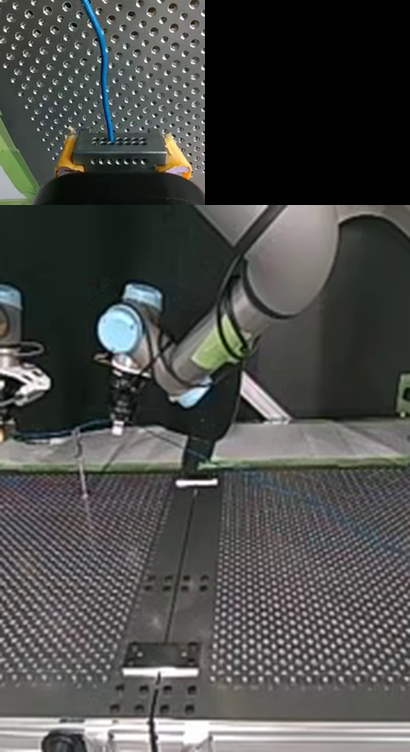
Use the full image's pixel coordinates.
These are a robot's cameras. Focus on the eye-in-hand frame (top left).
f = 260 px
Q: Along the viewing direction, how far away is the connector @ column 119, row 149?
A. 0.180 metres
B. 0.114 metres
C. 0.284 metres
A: B
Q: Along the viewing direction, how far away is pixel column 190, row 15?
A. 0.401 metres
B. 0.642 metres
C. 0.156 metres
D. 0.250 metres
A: D
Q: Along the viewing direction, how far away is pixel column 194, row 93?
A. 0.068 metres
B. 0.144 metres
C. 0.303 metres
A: C
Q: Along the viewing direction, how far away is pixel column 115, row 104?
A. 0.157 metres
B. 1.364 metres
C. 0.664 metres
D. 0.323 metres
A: D
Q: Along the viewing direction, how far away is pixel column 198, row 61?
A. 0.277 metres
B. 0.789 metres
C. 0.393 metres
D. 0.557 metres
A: A
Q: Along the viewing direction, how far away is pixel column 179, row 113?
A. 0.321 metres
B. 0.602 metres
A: A
